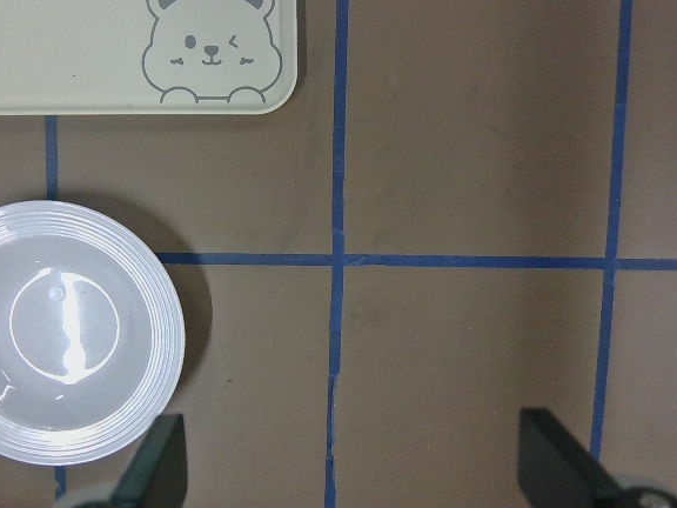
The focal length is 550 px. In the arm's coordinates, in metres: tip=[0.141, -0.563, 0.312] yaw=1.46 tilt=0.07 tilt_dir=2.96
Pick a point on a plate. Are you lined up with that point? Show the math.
Plate: at (59, 332)
Where the gripper would land: (321, 278)
Gap right in the image ≈ -0.230 m
Gap up in the image ≈ -0.043 m
Image right, in the arm's axes = (cos(yaw), sin(yaw)) = (cos(1.46), sin(1.46)) = (0.111, 0.994)
Image up, in the arm's axes = (-sin(yaw), cos(yaw)) = (-0.994, 0.111)
Move = gap right · image right + gap up · image up = -0.230 · (0.111, 0.994) + (-0.043) · (-0.994, 0.111) = (0.017, -0.233) m
Goal = tip + move = (0.141, -0.563) + (0.017, -0.233) = (0.158, -0.796) m
Length of the move = √(0.017² + (-0.233)²) = 0.234 m
Lined up (within 0.02 m)? 0.234 ≥ 0.02, so no
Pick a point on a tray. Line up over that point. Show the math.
Tray: at (95, 28)
Where the gripper would land: (321, 278)
Gap right in the image ≈ -0.183 m
Gap up in the image ≈ 0.213 m
Image right, in the arm's axes = (cos(yaw), sin(yaw)) = (cos(1.46), sin(1.46)) = (0.111, 0.994)
Image up, in the arm's axes = (-sin(yaw), cos(yaw)) = (-0.994, 0.111)
Move = gap right · image right + gap up · image up = -0.183 · (0.111, 0.994) + 0.213 · (-0.994, 0.111) = (-0.232, -0.158) m
Goal = tip + move = (0.141, -0.563) + (-0.232, -0.158) = (-0.091, -0.721) m
Length of the move = √((-0.232)² + (-0.158)²) = 0.281 m
Lined up before the move (within 0.02 m)? 0.281 ≥ 0.02, so no
